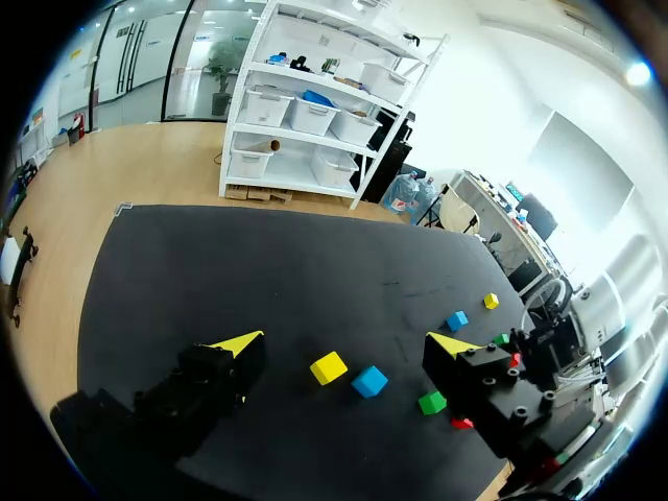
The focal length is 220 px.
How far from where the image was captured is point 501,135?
6.689 feet

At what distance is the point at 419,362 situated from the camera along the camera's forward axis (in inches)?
12.48

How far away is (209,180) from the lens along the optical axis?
143.9 centimetres

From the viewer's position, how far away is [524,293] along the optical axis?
172.3 cm

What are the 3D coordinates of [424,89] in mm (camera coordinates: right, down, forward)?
(776, -1608, 1576)

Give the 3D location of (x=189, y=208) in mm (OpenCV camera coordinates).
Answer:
(-288, -87, 329)

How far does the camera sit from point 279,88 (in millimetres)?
1252

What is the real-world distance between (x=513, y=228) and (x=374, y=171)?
1.618 meters

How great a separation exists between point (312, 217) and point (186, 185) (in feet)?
4.917

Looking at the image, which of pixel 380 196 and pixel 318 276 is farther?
pixel 380 196

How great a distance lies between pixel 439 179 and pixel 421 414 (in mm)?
2758

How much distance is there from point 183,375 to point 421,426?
0.327m

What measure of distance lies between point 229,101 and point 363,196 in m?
2.246

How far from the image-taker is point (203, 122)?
2.059m

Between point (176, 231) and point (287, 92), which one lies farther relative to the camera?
point (287, 92)

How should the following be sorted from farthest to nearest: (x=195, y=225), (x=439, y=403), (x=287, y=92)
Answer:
(x=287, y=92), (x=195, y=225), (x=439, y=403)

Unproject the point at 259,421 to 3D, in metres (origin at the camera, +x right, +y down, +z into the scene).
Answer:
(-0.095, 0.185, 0.180)

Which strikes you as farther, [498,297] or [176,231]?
[498,297]

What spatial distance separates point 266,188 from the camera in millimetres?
1553

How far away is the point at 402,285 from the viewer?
16.79 inches

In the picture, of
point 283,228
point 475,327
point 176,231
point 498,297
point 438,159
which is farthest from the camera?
point 438,159

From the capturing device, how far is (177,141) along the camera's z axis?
160.2 centimetres

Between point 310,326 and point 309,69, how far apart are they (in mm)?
1597
